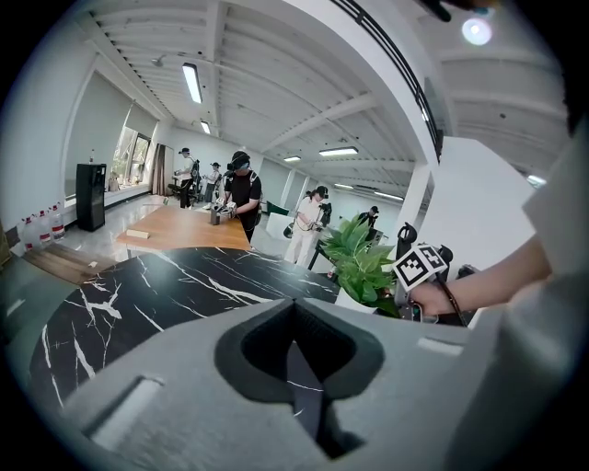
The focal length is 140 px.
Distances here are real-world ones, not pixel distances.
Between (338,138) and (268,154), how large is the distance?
297.1cm

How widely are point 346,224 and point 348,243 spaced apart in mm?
53

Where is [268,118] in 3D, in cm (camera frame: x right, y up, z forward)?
(-62.0, 275.5, 275.0)

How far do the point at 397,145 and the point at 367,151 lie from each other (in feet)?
2.53

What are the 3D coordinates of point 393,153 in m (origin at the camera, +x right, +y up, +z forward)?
(2.096, 1.691, 2.337)

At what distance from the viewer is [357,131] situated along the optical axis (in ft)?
7.16

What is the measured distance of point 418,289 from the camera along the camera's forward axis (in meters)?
0.21

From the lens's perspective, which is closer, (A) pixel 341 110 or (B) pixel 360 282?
(B) pixel 360 282

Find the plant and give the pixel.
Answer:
[360,261]

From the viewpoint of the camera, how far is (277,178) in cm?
510.3

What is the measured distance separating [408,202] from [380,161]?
62.74 inches

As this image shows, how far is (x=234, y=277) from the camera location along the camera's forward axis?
14.79 inches

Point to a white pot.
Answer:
(349,301)

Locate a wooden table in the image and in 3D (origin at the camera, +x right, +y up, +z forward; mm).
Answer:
[179,230], at (-956, 21, 975)

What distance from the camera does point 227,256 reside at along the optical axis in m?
0.46

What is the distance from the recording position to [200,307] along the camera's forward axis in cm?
24.3

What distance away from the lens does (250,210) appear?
175.1 centimetres

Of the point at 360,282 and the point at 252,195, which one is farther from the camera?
the point at 252,195

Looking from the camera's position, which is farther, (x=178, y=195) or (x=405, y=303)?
(x=178, y=195)

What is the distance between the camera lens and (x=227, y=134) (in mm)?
4195
